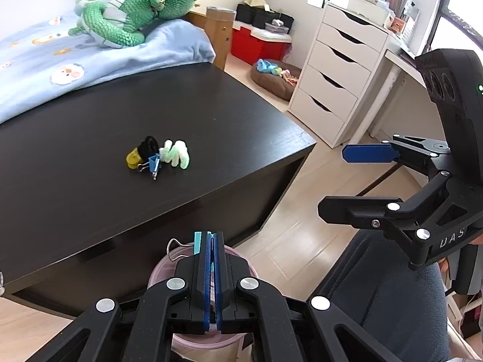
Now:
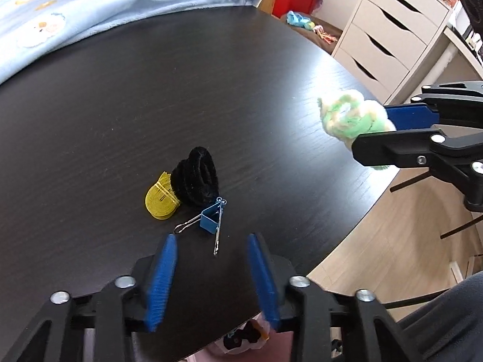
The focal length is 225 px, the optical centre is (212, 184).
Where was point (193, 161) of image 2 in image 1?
[148, 139]
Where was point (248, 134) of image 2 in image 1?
[182, 136]
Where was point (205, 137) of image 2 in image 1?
[159, 137]
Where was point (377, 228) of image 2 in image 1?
[333, 235]
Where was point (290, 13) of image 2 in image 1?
[259, 61]
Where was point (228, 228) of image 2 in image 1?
[164, 172]
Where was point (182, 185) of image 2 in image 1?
[143, 149]
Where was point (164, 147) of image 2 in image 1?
[138, 141]
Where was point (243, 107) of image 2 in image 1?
[182, 124]
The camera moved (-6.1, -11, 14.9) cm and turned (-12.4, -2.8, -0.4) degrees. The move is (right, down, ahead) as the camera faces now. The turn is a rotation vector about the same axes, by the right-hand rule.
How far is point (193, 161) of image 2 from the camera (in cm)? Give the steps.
Match in image 1: (148, 139)
Lens distortion: small
With the camera's turn undone = (148, 139) rotated by (12.4, 2.8, 0.4) degrees = (156, 86)
Parallax in y = 86 - 161 = -75 px
Pixels from centre = 86 - 184 = -98 px
Depth = (focal length · move down - pixels from centre · move ahead) / parallax = (225 · (-11) - (-98) · 14.9) / (-75) = (-2475 - (-1460.2)) / (-75) = -1014.8 / (-75) = 13.5 cm
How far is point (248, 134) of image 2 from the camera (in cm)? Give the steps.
Match in image 1: (182, 136)
Lens distortion: small
With the camera's turn undone = (182, 136) rotated by (12.4, 2.8, 0.4) degrees = (192, 82)
Parallax in x = 192 - 248 = -56 px
Pixels from centre = 192 - 212 = -20 px
Depth = (focal length · move right - pixels from centre · move ahead) / parallax = (225 · (-6.1) - (-20) · 14.9) / (-56) = (-1372.5 - (-298)) / (-56) = -1074.5 / (-56) = 19.2 cm
